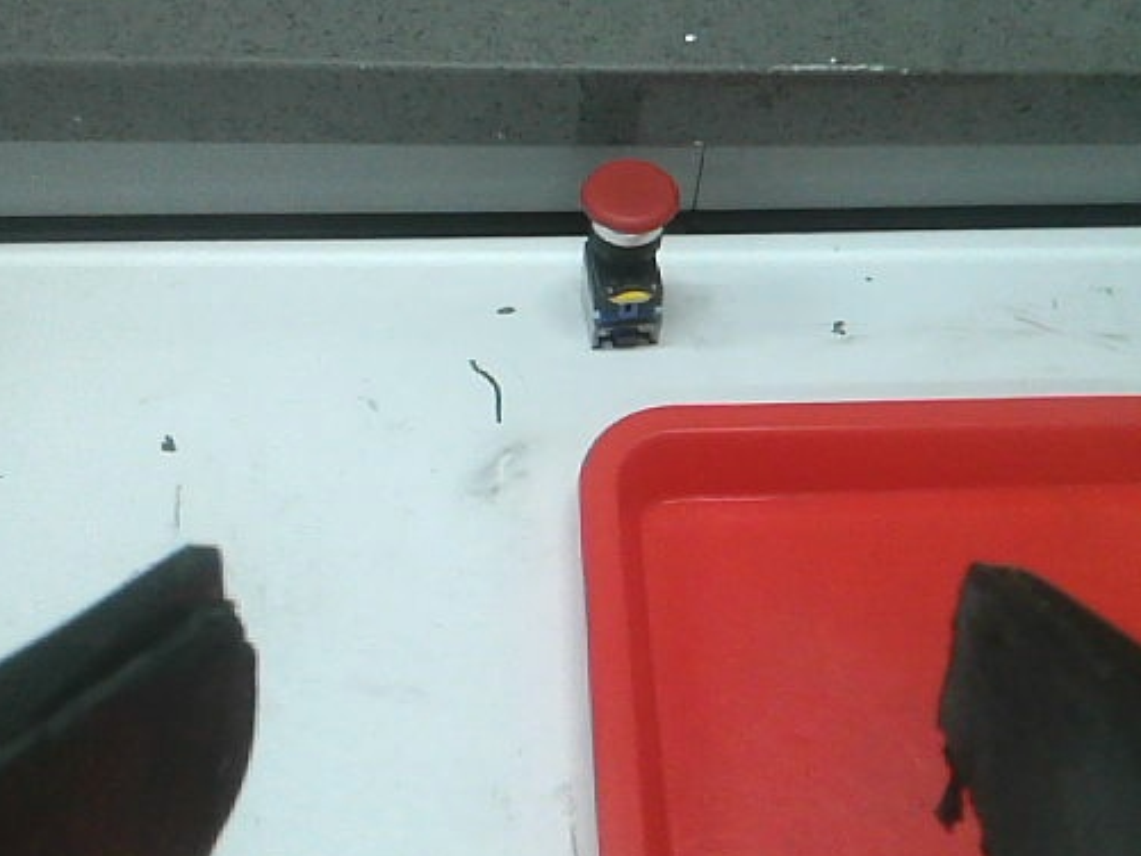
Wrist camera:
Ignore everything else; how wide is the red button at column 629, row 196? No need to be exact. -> About 0.04 m.
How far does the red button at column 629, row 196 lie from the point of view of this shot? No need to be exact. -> About 0.43 m.
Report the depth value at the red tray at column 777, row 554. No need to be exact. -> About 0.42 m.
